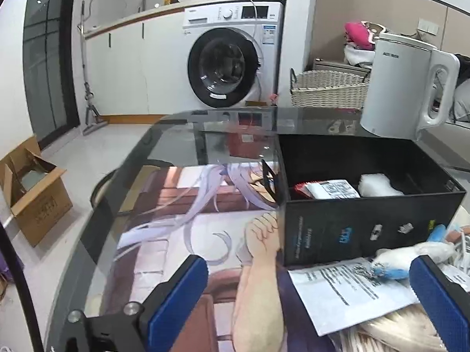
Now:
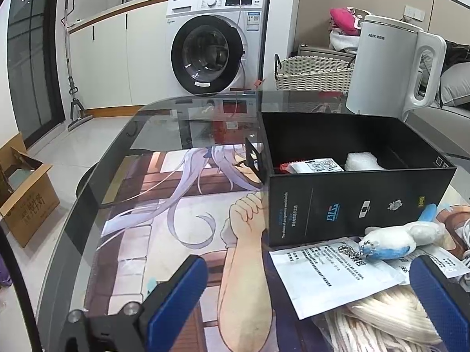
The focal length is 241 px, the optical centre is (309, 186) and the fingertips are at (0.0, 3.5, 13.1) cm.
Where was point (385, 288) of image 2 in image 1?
[398, 308]
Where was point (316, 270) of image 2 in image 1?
[334, 289]
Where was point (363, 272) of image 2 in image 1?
[379, 292]
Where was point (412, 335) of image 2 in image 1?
[419, 351]
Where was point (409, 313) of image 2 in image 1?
[418, 331]
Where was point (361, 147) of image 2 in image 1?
[375, 168]
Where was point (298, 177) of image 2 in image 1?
[313, 203]
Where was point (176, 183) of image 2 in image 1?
[193, 199]
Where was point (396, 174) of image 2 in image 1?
[407, 199]
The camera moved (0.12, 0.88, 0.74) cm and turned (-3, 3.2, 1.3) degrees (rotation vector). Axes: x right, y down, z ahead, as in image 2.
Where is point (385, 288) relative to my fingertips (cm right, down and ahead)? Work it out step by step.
In image 1: (398, 308)
Lens distortion: too large to triangulate
Estimated depth ≈ 13.3 cm
Right of the camera ≈ 4.6 cm
Down from the camera ≈ 6.2 cm
From the fingertips = (right, down, depth) - fingertips = (4.6, 6.2, 13.3) - (0.0, 3.5, 13.1) = (4.6, 2.7, 0.2) cm
Between the fingers? no
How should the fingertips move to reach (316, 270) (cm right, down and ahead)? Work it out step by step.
In image 1: (334, 289)
Lens distortion: small
Corrected for the turn = (334, 289) rotated by (3, -3.2, -1.3) degrees = (322, 274)
Shift in x = 322 - 316 = 6 px, too small to triangulate
Estimated depth ≈ 16.1 cm
Right of the camera ≈ 0.5 cm
Down from the camera ≈ 5.8 cm
From the fingertips = (right, down, depth) - fingertips = (0.5, 5.8, 16.1) - (0.0, 3.5, 13.1) = (0.5, 2.3, 3.0) cm
Between the fingers? no
